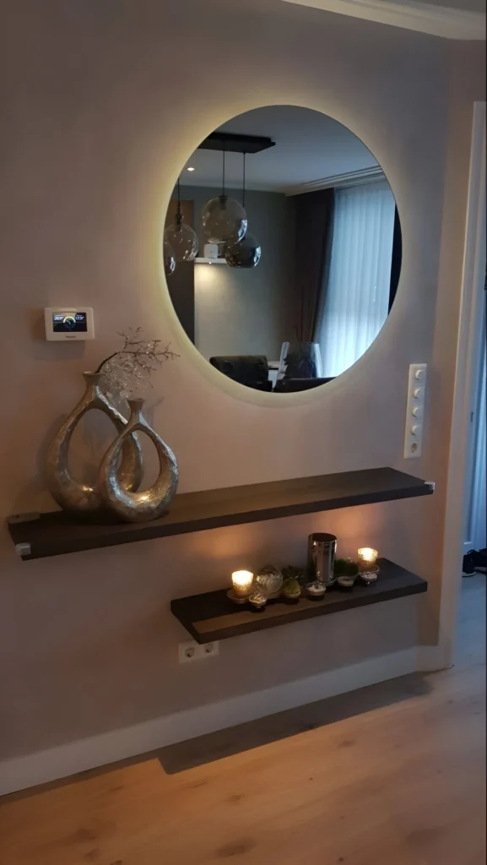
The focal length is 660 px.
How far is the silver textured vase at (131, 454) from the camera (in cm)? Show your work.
Edge pixels: (90, 372), (90, 513)
True size: about 32.7 cm
Apparent size = 513 - 372 = 141 px
Depth = focal length * true size / apparent size = 660 * 32.7 / 141 = 153.1 cm
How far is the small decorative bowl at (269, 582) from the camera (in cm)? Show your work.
Edge pixels: (268, 565), (268, 599)
True size: about 9.2 cm
Apparent size = 599 - 565 = 34 px
Depth = focal length * true size / apparent size = 660 * 9.2 / 34 = 178.6 cm
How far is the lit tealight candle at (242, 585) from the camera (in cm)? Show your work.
Edge pixels: (242, 570), (242, 597)
True size: about 7.5 cm
Apparent size = 597 - 570 = 27 px
Depth = focal length * true size / apparent size = 660 * 7.5 / 27 = 183.3 cm
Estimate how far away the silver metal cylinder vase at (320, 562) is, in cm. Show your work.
Edge pixels: (323, 532), (320, 583)
True size: about 14.9 cm
Apparent size = sqrt((323 - 320)^2 + (583 - 532)^2) = 51 px
Depth = focal length * true size / apparent size = 660 * 14.9 / 51 = 192.8 cm
